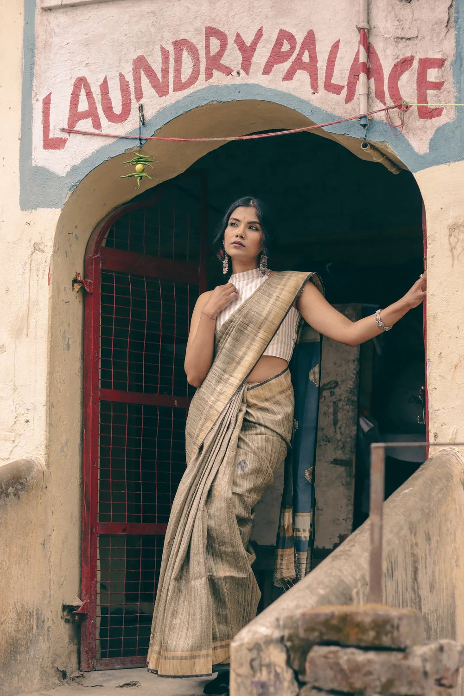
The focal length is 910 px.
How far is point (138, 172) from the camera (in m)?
4.67
